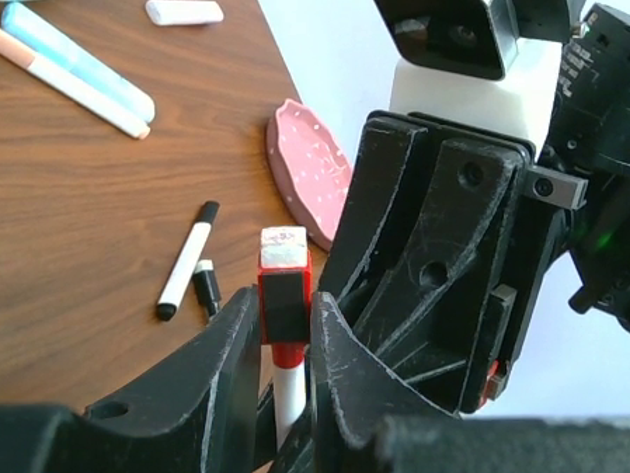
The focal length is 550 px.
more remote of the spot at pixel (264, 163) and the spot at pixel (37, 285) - the spot at pixel (264, 163)
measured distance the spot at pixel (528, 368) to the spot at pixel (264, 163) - 0.440 m
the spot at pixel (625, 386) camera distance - 0.671 m
